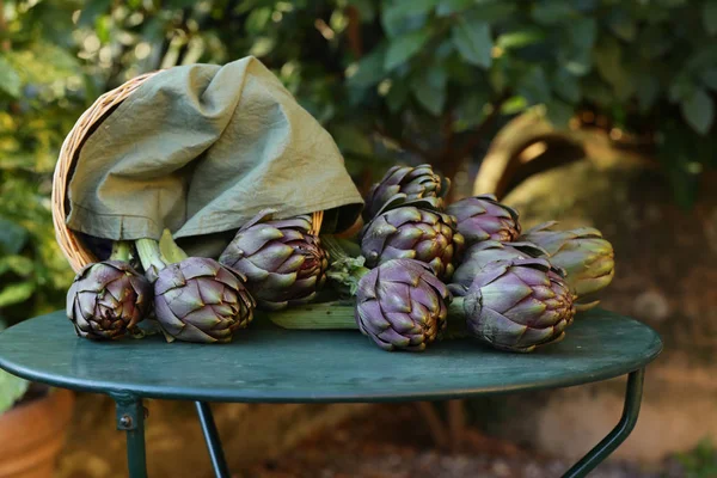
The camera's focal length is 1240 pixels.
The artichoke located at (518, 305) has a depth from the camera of 41 inches.
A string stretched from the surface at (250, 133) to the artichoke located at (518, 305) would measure 13 inches.
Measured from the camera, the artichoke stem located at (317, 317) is 44 inches away.
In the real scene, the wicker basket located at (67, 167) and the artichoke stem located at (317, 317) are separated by 11 inches, point to point.
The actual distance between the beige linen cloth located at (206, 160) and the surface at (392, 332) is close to 11 inches.
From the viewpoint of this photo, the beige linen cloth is 47 inches away.
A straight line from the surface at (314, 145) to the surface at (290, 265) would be 6 inches long.
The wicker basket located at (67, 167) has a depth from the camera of 46 inches.
